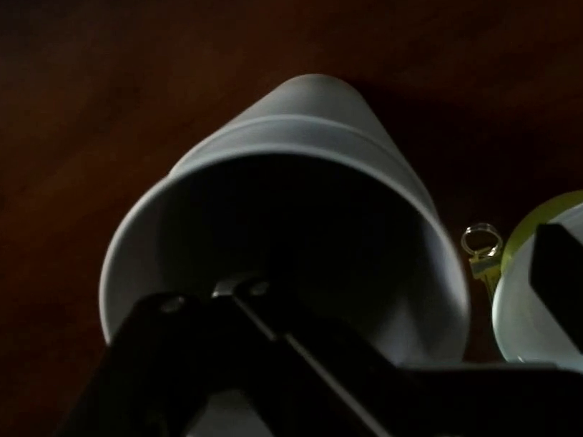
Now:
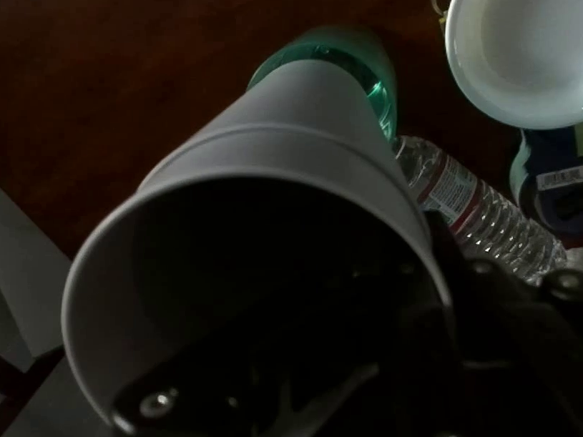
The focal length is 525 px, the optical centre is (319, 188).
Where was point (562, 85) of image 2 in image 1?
out of view
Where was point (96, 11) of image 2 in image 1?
[53, 235]
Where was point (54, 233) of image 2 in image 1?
out of view
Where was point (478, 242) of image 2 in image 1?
out of view
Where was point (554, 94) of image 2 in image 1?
out of view
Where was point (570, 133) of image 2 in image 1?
out of view
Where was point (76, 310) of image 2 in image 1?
on the gripper
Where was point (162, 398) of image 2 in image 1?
on the gripper
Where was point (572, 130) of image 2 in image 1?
out of view
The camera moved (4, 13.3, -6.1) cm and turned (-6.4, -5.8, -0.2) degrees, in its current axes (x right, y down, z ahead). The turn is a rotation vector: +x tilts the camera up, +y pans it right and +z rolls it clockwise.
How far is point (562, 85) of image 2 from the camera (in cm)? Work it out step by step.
Match in image 1: out of view, so can't triangulate
Depth by eye: about 36.3 cm
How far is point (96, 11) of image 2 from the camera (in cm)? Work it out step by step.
Match in image 1: (53, 235)
Lens distortion: small
Without the rotation = (53, 235) rotated by (6.4, 5.8, 0.2) degrees = (118, 175)
Parallax in y = 175 - 11 = 164 px
Pixels from centre = 175 - 188 = -13 px
Depth = (focal length * move down - pixels from centre * move ahead) / parallax = (525 * 13.3 - (-13) * (-6.1)) / 164 = (6982.5 - 79.3) / 164 = 6903.2 / 164 = 42.1 cm
